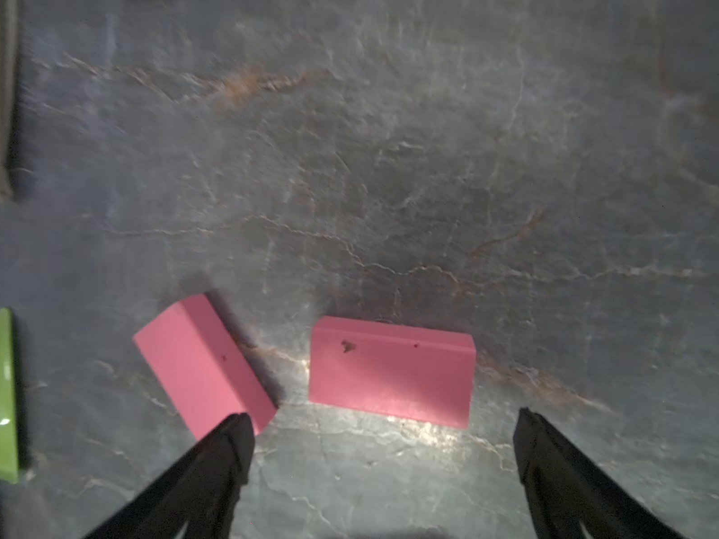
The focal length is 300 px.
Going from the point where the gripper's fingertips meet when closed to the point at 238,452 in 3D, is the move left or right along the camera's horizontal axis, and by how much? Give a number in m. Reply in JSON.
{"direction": "left", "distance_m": 0.043}

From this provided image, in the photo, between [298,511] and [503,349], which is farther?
[298,511]

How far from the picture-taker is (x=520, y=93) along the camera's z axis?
0.333 ft

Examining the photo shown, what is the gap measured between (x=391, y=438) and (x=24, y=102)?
0.216 m

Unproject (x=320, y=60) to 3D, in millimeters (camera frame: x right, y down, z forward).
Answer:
(-15, -74, 115)

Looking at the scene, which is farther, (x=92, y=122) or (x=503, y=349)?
(x=92, y=122)

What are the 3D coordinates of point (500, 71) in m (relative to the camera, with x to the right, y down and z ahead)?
(0.050, -0.065, 0.102)

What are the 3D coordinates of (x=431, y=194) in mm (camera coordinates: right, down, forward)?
(27, -27, 112)

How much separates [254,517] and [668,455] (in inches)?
6.88

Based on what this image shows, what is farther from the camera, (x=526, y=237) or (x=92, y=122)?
(x=92, y=122)

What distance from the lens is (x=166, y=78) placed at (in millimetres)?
130

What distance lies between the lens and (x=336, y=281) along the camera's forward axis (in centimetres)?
12.5

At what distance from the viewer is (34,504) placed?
181 mm

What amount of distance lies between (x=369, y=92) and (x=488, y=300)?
0.282 ft

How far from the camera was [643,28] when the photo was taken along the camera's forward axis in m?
0.091

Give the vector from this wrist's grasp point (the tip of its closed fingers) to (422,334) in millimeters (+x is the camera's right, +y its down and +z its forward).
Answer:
(17, -26, 17)

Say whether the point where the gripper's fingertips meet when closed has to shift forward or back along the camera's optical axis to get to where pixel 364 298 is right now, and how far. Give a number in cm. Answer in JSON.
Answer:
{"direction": "forward", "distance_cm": 2.7}

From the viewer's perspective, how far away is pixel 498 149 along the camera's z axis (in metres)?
0.105

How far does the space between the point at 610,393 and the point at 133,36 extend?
0.758ft

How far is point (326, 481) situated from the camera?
138mm

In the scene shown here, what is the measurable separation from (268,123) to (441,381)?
0.373ft

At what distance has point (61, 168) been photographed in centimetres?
14.8

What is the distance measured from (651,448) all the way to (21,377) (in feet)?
0.952

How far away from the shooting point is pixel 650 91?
9.3 cm

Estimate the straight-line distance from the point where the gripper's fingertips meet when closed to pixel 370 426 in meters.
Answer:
0.036
